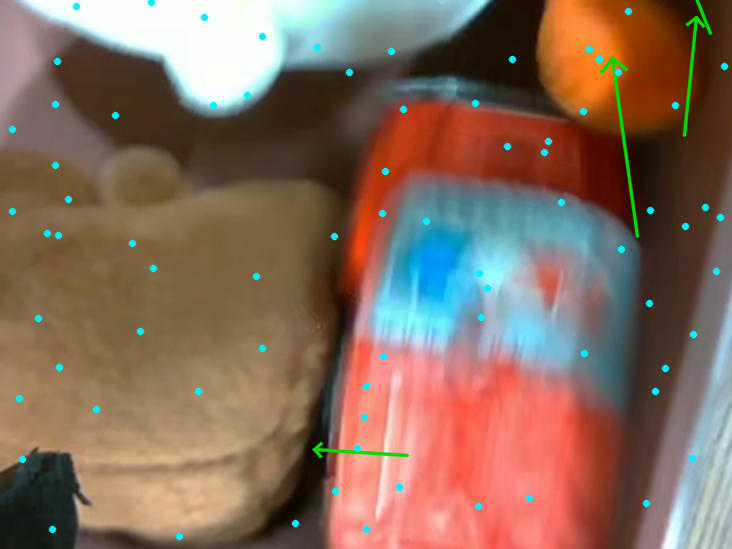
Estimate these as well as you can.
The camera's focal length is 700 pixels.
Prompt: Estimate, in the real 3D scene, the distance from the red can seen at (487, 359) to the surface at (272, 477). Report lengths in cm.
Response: 5.8cm

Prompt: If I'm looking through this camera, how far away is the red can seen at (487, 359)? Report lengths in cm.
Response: 12.0cm

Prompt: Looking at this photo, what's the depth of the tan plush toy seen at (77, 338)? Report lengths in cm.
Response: 13.2cm

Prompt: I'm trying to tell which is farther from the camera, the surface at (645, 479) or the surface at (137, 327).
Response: The surface at (137, 327)

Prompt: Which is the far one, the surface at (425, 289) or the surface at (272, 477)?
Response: The surface at (272, 477)

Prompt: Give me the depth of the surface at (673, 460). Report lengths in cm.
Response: 11.1cm

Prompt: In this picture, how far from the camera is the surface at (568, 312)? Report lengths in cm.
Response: 11.9cm

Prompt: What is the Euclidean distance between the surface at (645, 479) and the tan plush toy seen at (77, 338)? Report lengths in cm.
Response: 10.4cm

